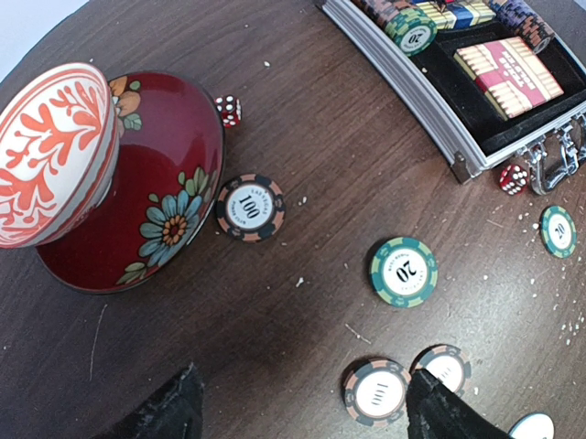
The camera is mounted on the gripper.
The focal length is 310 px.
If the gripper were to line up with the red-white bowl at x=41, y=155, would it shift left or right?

Left

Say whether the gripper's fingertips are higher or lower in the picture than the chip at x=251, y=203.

Lower

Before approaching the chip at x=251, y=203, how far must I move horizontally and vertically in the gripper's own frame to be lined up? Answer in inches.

Left by 1.2in and up by 1.1in

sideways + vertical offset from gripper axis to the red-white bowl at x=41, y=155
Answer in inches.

Left by 5.2in and up by 2.9in

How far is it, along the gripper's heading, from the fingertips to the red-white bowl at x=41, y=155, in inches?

2.1in

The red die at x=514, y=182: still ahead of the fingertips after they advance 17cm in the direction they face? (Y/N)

N

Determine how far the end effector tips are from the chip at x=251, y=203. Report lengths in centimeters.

11.0cm

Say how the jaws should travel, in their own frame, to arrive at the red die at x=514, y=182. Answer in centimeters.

Right by 14.1cm, up by 4.4cm and forward by 10.8cm

